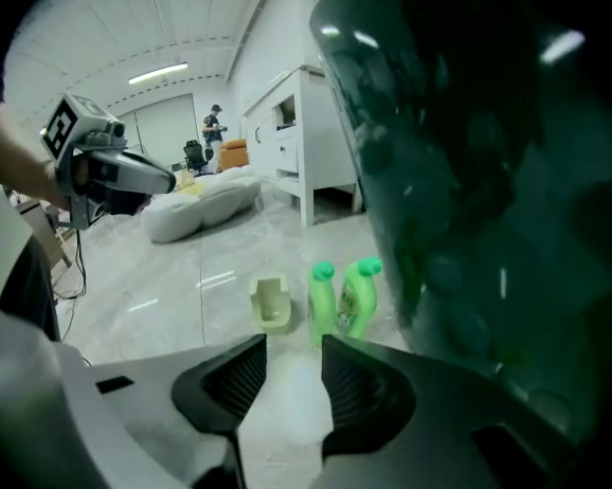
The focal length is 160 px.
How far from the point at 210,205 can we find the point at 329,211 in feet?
2.38

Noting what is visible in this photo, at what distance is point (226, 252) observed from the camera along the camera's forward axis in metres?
0.66

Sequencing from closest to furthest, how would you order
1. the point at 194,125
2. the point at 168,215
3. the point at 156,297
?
the point at 156,297 < the point at 168,215 < the point at 194,125

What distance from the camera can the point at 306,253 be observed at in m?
0.65

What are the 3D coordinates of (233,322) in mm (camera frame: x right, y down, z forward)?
(-196, 211, 381)

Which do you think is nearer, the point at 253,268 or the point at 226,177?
the point at 253,268

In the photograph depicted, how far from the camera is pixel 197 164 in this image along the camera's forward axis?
329.8 cm

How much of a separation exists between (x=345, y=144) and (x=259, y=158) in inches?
26.44

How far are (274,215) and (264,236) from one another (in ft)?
0.90

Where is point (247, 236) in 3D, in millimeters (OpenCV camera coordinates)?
(-298, -42, 781)

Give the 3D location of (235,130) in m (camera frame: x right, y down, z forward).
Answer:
(-1.723, -2.877, 3.350)

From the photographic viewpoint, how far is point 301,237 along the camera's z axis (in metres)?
0.76

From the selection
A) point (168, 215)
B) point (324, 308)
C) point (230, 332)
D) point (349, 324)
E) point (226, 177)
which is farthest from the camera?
point (226, 177)

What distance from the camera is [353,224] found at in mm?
867

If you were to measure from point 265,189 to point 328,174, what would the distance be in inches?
38.95

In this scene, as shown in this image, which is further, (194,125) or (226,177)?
(194,125)

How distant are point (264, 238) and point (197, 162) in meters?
4.08

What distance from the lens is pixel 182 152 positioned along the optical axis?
3.22m

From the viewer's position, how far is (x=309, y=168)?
721 mm

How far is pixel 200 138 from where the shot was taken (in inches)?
128.23

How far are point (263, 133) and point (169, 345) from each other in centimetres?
121.6

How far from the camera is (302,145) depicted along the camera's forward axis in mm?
658

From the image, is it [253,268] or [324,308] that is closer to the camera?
[324,308]
